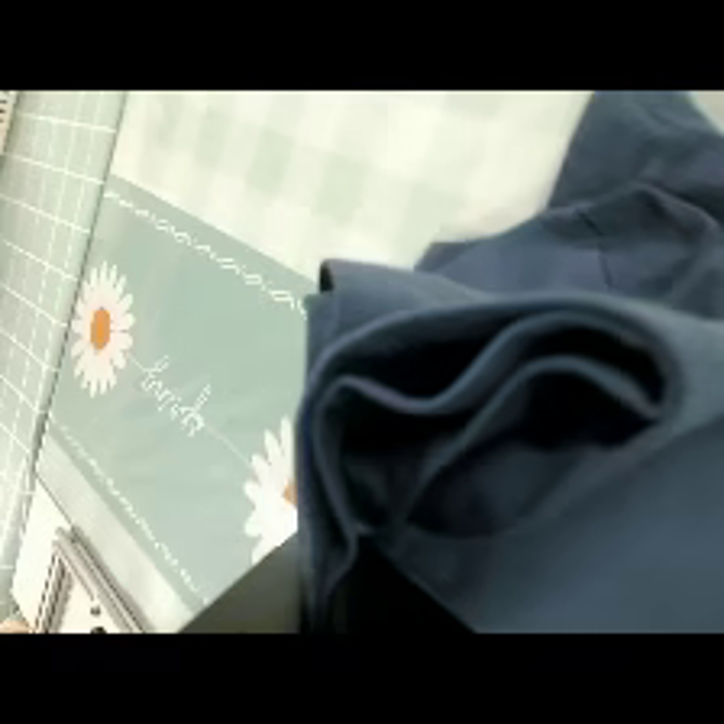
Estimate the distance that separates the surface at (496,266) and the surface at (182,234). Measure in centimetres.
About 32.0 cm.

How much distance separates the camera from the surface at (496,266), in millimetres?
About 353 mm.

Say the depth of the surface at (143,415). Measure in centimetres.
About 63.8 cm.

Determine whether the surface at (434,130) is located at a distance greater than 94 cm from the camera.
No.

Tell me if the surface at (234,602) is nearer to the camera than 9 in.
Yes.

